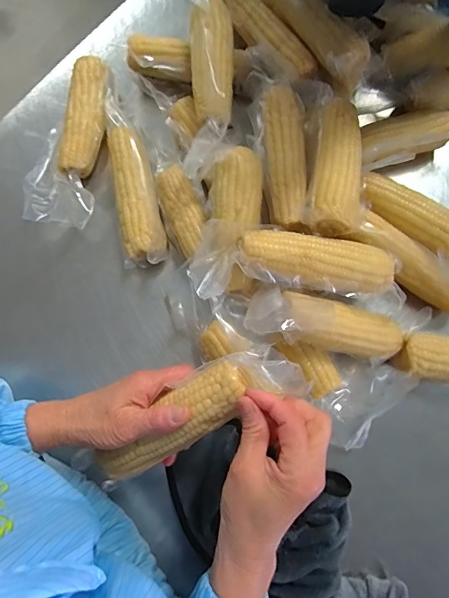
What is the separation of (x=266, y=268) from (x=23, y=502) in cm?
26.6

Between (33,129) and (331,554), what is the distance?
623 millimetres

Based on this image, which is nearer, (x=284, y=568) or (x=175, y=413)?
(x=175, y=413)

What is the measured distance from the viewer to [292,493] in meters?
0.28

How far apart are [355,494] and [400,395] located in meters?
0.14

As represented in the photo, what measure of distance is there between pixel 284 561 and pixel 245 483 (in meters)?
0.18

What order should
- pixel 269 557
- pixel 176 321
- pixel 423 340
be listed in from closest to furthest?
1. pixel 269 557
2. pixel 423 340
3. pixel 176 321

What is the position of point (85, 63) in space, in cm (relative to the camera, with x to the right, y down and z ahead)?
(-17.4, -29.4, 49.4)

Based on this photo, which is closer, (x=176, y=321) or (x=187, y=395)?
(x=187, y=395)

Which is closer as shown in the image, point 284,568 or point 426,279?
point 284,568

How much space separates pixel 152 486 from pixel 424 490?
0.32 m

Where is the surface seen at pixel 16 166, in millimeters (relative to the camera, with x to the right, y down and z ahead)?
(-275, -176, 523)

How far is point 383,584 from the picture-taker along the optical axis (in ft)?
1.31

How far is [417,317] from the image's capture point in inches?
17.48

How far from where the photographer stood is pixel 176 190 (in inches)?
18.05

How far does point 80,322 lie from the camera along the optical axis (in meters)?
0.49

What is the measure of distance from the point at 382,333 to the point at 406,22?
40.1 centimetres

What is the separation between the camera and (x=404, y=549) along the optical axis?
17.19 inches

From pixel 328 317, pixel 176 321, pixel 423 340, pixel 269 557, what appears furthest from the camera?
pixel 176 321

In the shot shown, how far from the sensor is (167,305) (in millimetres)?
479

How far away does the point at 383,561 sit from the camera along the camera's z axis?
0.44 m

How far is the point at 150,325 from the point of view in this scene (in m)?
0.48

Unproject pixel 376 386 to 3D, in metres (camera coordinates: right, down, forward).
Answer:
(0.158, 0.091, 0.411)
